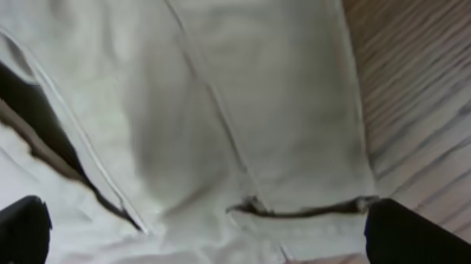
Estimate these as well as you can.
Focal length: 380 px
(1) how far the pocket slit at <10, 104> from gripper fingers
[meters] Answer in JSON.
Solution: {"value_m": 0.153}
